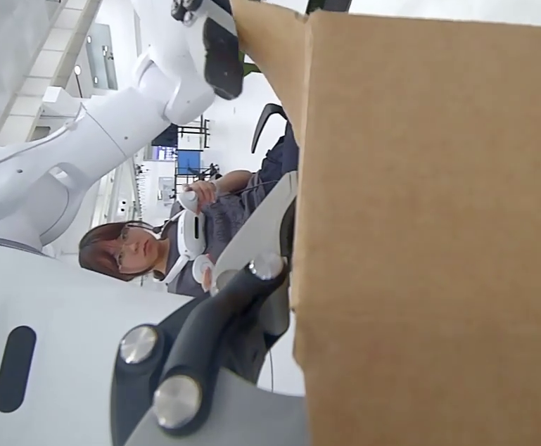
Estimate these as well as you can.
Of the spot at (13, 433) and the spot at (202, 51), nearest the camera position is the spot at (202, 51).
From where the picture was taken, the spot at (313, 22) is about 81 millimetres away.
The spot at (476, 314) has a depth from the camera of 52 millimetres.
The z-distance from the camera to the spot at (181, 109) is 459 millimetres.
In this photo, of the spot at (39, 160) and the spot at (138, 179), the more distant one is the spot at (138, 179).
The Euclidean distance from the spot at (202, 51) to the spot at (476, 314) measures 143 millimetres.
